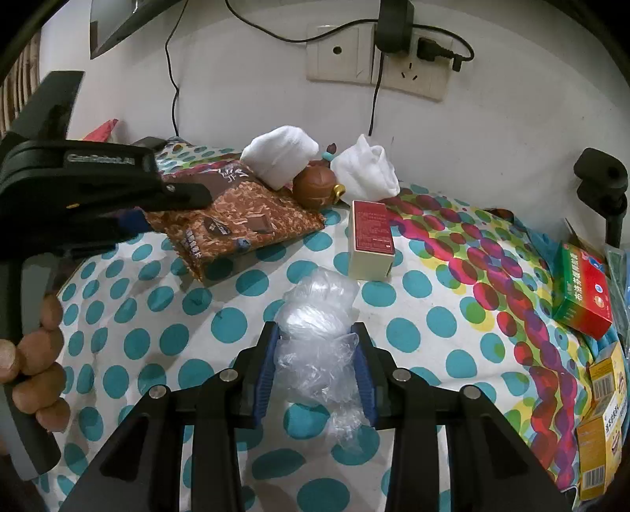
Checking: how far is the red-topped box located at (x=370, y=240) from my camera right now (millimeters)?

About 161 millimetres

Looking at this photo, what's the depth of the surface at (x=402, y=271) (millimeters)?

About 180 millimetres

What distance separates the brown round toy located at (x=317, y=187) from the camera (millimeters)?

About 206 millimetres

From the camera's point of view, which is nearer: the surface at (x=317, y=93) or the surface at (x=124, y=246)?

The surface at (x=124, y=246)

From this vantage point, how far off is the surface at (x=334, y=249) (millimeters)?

About 196 millimetres

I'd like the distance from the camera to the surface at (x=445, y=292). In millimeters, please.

About 166 millimetres

